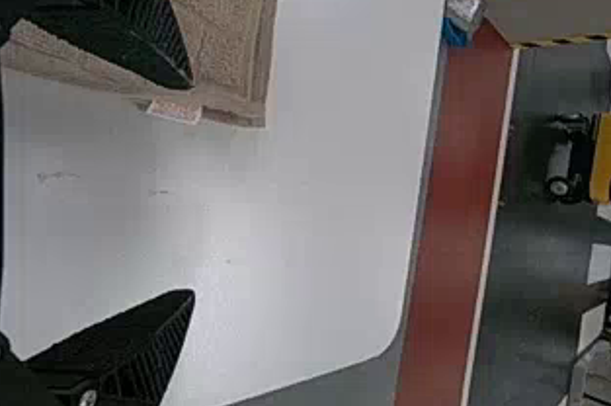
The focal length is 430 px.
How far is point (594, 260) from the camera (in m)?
5.99
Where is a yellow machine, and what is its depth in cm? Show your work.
Location: (602, 161)
Opposite edges: (598, 201), (607, 114)
Size in the image = sqrt((607 - 598)^2 + (201 - 114)^2) = 87 px
True size: about 72.9 cm
Distance = focal length * true size / size in the image = 430 * 72.9 / 87 = 360.3 cm
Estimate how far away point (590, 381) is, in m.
5.82
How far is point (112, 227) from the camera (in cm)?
22.4
